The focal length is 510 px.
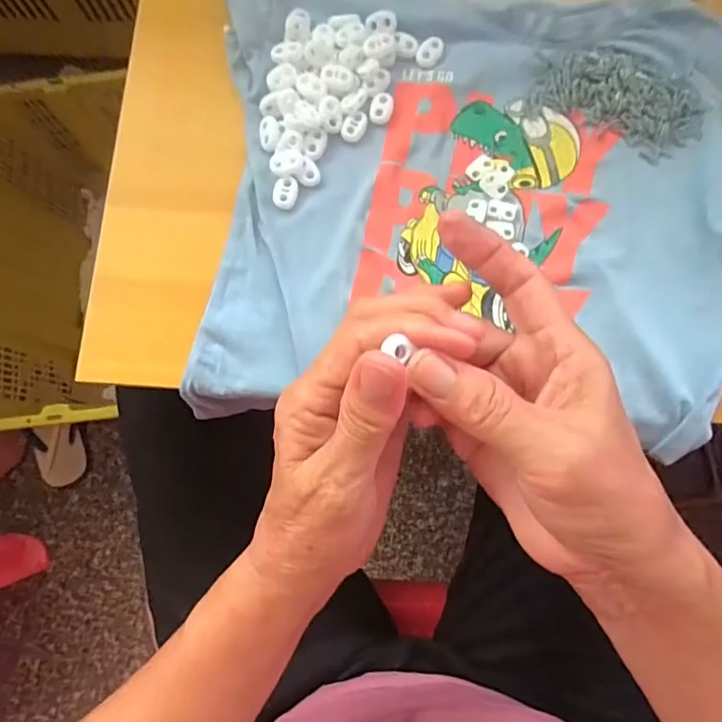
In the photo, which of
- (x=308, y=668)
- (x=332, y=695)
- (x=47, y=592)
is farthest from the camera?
(x=47, y=592)

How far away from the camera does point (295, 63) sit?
0.347 meters

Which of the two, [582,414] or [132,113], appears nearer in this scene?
[582,414]

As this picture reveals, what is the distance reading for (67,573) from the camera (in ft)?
2.749

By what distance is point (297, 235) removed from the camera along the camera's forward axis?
13.16 inches

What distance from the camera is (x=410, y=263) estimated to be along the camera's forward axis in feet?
1.086

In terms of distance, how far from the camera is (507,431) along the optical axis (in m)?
0.184

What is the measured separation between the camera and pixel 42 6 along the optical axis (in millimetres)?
859

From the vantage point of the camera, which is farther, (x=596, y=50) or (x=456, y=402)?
(x=596, y=50)

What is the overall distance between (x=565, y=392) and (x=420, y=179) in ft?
0.647

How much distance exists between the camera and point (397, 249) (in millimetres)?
333

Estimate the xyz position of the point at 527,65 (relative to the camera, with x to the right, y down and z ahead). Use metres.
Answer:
(0.115, -0.204, 0.352)

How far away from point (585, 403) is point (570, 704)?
0.877 ft

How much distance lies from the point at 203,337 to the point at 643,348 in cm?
27.3

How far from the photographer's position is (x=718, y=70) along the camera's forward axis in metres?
0.338

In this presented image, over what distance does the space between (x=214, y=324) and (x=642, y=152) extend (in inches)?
11.94

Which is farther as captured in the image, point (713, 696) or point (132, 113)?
point (132, 113)

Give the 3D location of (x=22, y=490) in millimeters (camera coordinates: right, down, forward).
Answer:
(-552, 212, 830)

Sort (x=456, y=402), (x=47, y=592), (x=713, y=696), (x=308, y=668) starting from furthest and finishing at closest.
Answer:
(x=47, y=592) > (x=308, y=668) > (x=713, y=696) > (x=456, y=402)

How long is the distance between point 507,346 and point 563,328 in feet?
0.085

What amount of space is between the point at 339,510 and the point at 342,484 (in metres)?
0.011

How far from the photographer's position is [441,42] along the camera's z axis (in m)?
0.353

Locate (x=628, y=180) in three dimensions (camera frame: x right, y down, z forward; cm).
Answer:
(17.7, -12.0, 33.6)
